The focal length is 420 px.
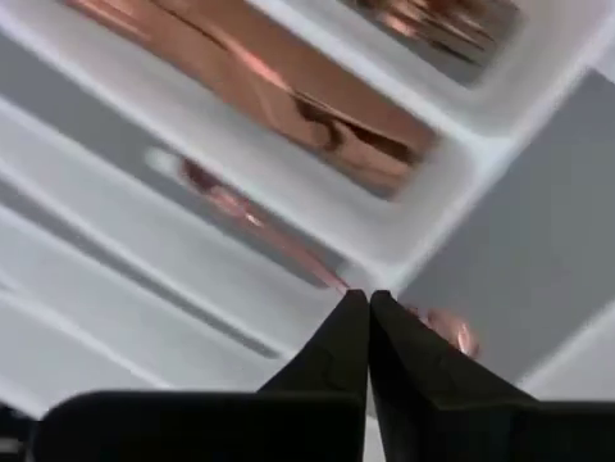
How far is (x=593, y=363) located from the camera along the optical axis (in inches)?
7.57

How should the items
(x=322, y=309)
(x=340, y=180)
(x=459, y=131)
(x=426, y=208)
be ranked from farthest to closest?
1. (x=322, y=309)
2. (x=340, y=180)
3. (x=426, y=208)
4. (x=459, y=131)

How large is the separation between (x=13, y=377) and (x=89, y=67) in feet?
0.574

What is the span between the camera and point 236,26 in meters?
0.165

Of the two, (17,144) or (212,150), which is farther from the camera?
(17,144)

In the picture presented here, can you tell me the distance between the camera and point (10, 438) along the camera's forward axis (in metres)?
0.435

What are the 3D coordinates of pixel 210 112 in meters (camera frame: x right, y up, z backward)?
(-0.041, 0.051, -0.179)

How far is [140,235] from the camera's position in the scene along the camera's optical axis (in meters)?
0.196

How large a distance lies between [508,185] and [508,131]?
0.053 meters

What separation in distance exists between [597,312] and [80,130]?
267mm

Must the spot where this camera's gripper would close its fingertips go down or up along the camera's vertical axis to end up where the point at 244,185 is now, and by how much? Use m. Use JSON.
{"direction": "up", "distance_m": 0.036}

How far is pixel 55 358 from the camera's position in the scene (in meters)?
0.243

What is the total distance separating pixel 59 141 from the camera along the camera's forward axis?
0.207m

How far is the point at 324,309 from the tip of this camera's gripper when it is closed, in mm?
103

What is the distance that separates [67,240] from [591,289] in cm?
27.5

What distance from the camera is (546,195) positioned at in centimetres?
17.9

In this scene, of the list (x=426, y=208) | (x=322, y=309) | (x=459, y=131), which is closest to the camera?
(x=459, y=131)

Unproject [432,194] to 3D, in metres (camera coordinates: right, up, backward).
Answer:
(0.047, 0.014, -0.154)

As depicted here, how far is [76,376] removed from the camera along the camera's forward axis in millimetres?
241

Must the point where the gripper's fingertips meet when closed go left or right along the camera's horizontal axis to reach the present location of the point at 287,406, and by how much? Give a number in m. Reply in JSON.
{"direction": "left", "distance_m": 0.017}

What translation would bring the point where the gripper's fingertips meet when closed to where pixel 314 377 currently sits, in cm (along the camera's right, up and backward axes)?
(-1.4, -0.3, 4.7)

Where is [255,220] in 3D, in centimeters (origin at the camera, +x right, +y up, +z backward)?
(-2.5, 0.5, -20.8)

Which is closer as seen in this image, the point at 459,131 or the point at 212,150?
the point at 459,131

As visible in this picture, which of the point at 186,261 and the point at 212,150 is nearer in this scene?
the point at 212,150

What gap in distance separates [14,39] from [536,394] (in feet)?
0.991

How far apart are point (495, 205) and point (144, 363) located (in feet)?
0.620

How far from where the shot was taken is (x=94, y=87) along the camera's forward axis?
15.9 cm
